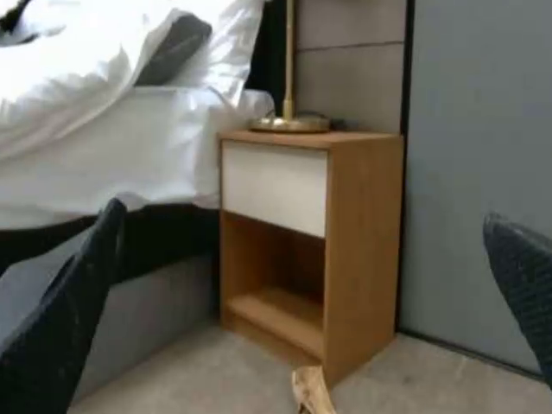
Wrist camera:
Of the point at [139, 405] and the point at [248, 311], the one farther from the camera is the point at [248, 311].
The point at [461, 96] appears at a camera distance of 104.1cm.
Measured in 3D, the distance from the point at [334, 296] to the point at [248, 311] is 31.0cm.
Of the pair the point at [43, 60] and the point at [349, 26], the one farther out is the point at [349, 26].
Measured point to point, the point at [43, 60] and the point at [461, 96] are 92.2cm apart.
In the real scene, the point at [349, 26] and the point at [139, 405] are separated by 90.3cm, point to point.
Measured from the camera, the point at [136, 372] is 101.7cm away.
